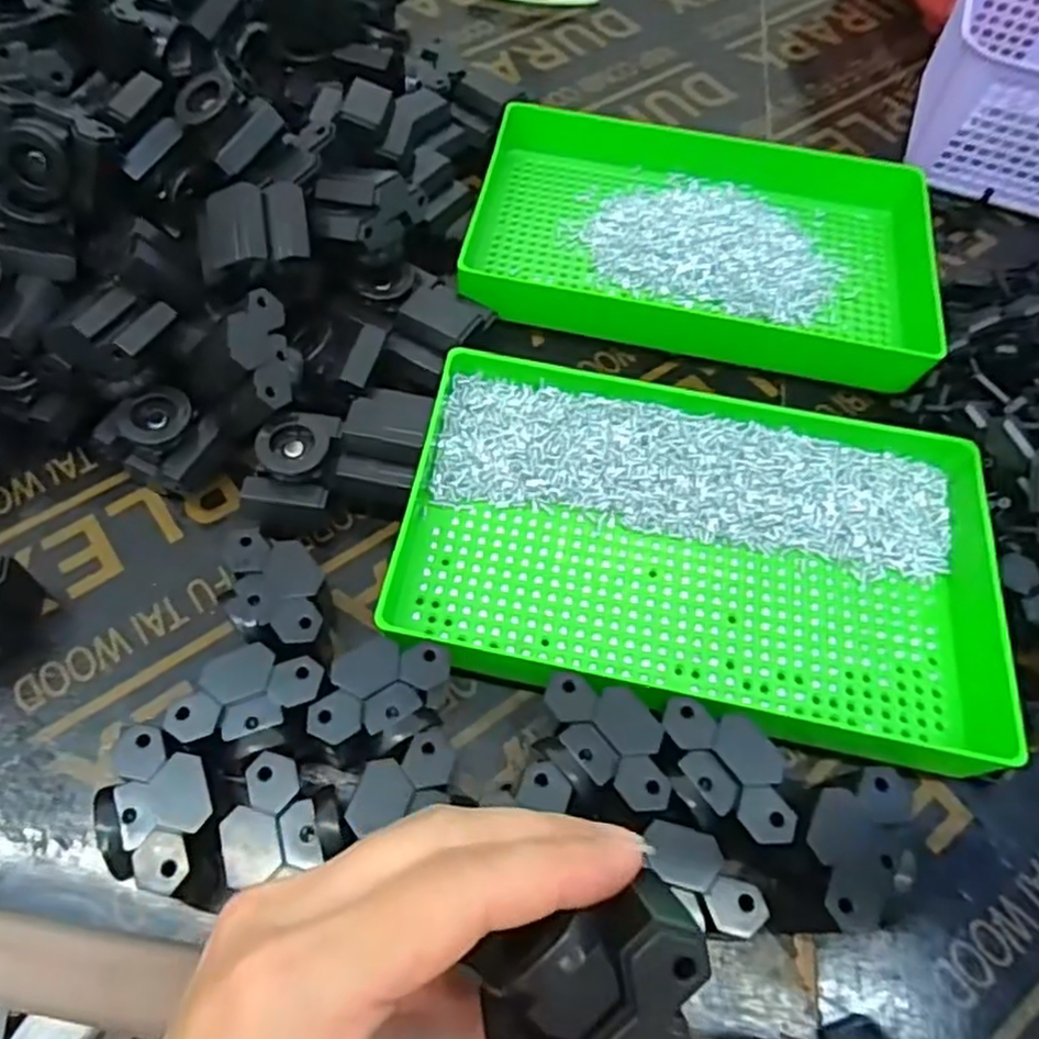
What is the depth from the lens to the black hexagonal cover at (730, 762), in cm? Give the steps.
Edges: (672, 698), (791, 843)
Real size across the line of sight ~ 6.6 cm
Apparent size = sqrt((791 - 672)**2 + (843 - 698)**2) = 188 px
Focal length ~ 770 px
Depth = focal length * real size / apparent size = 770 * 6.6 / 188 = 27.0 cm
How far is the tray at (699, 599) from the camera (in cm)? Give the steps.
Edges: (411, 492), (1007, 620)
Real size across the line of sight ~ 26.9 cm
Apparent size = sqrt((1007 - 411)**2 + (620 - 492)**2) = 610 px
Depth = focal length * real size / apparent size = 770 * 26.9 / 610 = 34.0 cm
